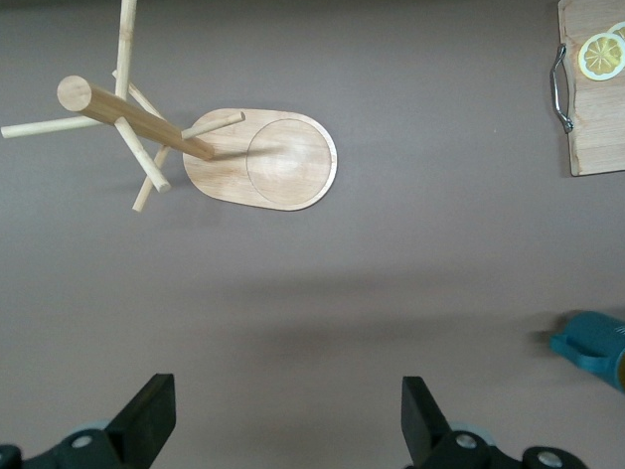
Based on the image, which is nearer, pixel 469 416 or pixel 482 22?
pixel 482 22

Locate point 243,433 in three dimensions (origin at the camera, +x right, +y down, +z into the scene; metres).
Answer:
(-0.105, 0.303, 0.581)

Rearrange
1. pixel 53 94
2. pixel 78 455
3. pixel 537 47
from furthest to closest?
pixel 53 94, pixel 537 47, pixel 78 455

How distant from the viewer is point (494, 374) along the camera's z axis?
1.824 feet

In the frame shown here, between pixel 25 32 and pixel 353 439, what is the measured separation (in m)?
0.760

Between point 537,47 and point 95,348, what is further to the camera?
point 95,348

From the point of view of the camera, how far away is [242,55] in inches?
21.23

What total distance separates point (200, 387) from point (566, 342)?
51.9 centimetres

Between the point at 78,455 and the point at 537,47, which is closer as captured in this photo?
the point at 78,455

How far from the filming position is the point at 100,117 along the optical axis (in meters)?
0.293

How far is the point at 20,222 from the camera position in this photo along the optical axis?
0.572 meters

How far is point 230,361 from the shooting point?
1.881ft

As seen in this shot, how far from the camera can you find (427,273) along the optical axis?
55.0cm

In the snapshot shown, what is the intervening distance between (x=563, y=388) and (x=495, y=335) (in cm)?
12.8

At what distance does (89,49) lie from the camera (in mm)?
547

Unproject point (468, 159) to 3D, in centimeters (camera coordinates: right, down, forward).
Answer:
(21.7, -10.5, 53.5)

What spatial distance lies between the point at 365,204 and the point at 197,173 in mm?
242

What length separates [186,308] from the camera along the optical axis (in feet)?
1.871

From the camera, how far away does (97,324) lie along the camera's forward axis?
578 millimetres

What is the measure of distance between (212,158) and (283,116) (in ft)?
0.382

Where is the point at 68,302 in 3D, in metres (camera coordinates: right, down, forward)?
(-0.370, 0.103, 0.578)

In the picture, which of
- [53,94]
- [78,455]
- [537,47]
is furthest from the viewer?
[53,94]

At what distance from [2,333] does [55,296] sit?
103 millimetres
